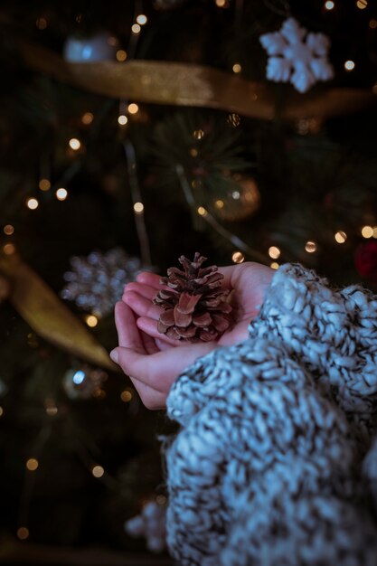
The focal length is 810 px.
- Work out how far the gold ornament near (239, 200) is from the camera's viewpoint.
- Looking through the camera, the gold ornament near (239, 200) is about 34.6 inches away.
- Find the depth of the white snowflake ornament near (296, 56).
- The white snowflake ornament near (296, 56) has a depth from the camera of 32.0 inches.
- Estimate how far the white snowflake ornament near (296, 56) lies from the gold ornament near (239, 200) in the physical scene.
- In the real scene, the gold ornament near (239, 200) and the white snowflake ornament near (296, 56) are separated by 6.3 inches, point to point.
- How far into the scene is the pine cone near (193, 302), counting from the camera?
- The distance between the lens and the pine cone near (193, 302) is 27.2 inches.
- Report the depth value at the spot at pixel (205, 221).
- The distance from the camera to the spot at pixel (205, 221) is 35.3 inches.
- Depth of the spot at pixel (203, 284) from the viewer?
- The photo places the spot at pixel (203, 284) at a depth of 27.7 inches.
- What's the distance to the spot at pixel (325, 349) from the camera position?
- The spot at pixel (325, 349) has a depth from the camera of 24.4 inches.
- Give me the range from the camera to the spot at pixel (320, 337).
- The depth of the spot at pixel (320, 337) is 24.5 inches.
